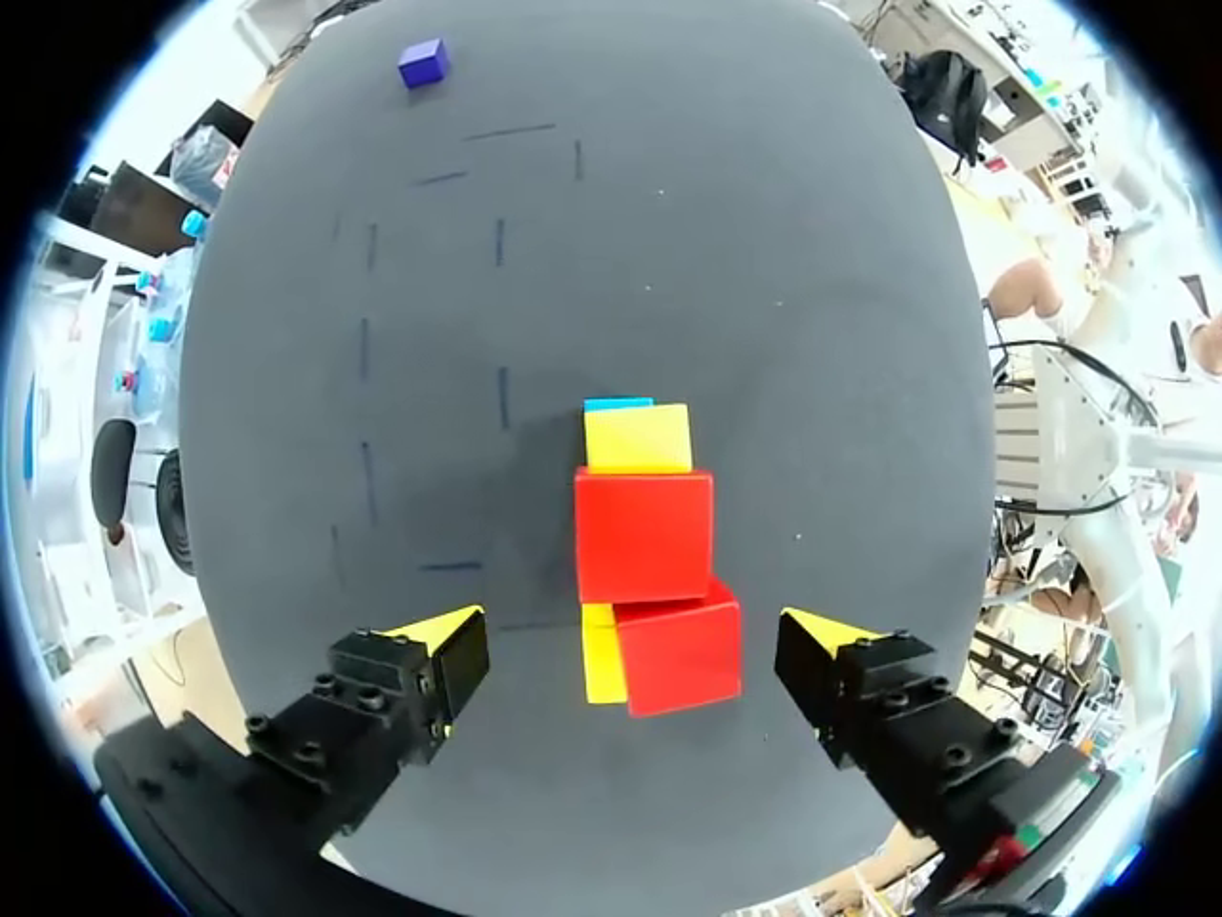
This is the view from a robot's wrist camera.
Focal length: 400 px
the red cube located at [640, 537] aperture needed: 1.2 inches
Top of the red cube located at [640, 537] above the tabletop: 4.6 inches
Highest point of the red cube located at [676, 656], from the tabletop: 4.7 inches
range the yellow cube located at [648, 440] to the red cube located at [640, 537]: 1.5 inches
